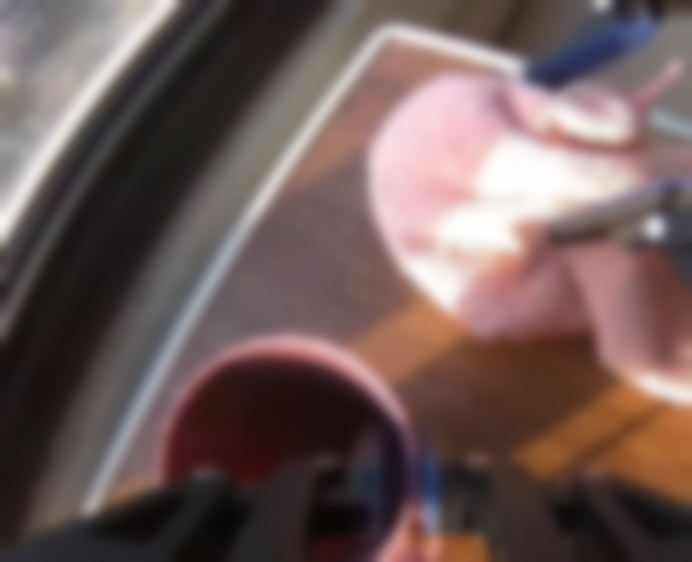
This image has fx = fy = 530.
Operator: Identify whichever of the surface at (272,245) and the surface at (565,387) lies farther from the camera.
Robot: The surface at (272,245) is more distant.
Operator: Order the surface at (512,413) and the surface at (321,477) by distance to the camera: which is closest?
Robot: The surface at (321,477) is closest.
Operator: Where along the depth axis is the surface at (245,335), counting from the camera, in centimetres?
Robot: 28.0 centimetres or so.
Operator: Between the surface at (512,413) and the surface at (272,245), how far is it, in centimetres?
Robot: 15.8 centimetres or so.
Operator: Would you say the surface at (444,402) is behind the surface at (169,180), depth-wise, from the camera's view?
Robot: no
